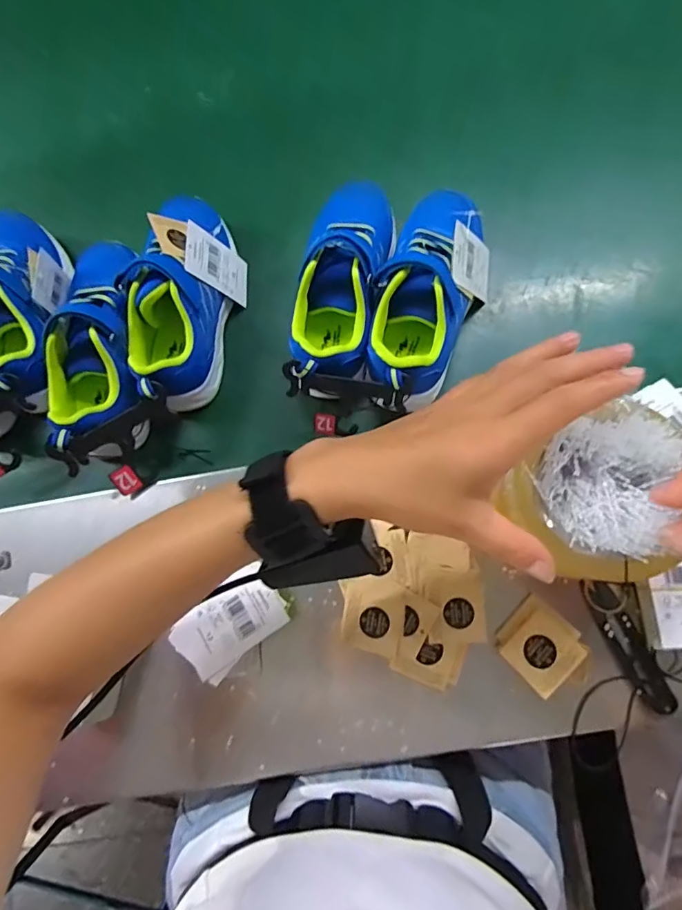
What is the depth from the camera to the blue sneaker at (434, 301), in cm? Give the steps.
Edges: (473, 205), (375, 403)
Real size across the line of sight ~ 18.8 cm
Size in the image = sqrt((473 - 375)**2 + (403 - 205)**2) = 221 px
Focal length ~ 480 px
Distance = focal length * real size / size in the image = 480 * 18.8 / 221 = 40.8 cm
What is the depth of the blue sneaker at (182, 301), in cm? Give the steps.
Edges: (211, 207), (153, 401)
Real size across the line of sight ~ 18.6 cm
Size in the image = sqrt((211 - 153)**2 + (401 - 207)**2) = 202 px
Distance = focal length * real size / size in the image = 480 * 18.6 / 202 = 44.2 cm
